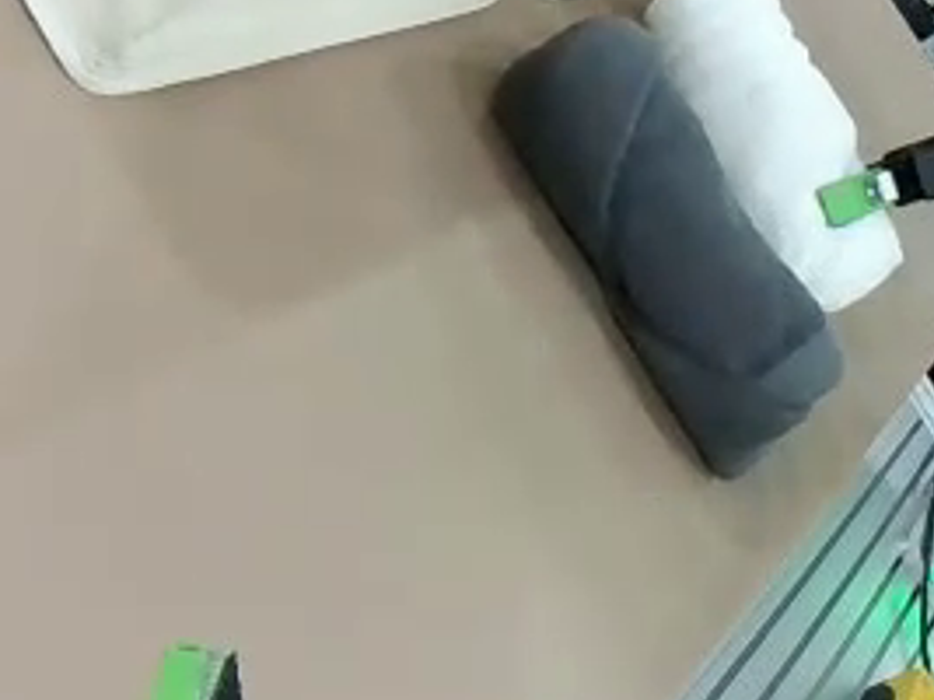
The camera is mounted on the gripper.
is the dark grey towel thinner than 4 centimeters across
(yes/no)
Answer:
No
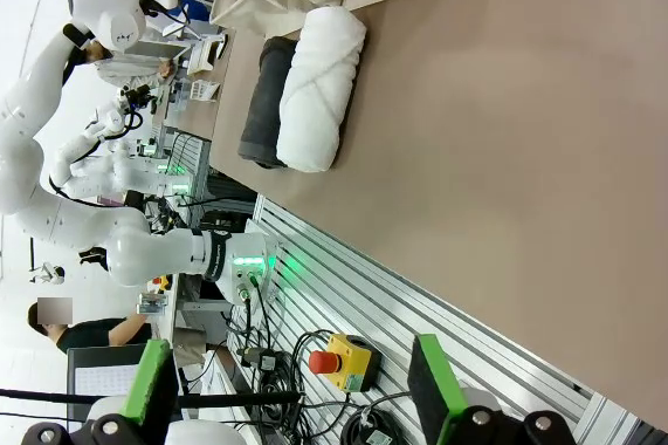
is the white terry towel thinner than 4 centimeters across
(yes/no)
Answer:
No
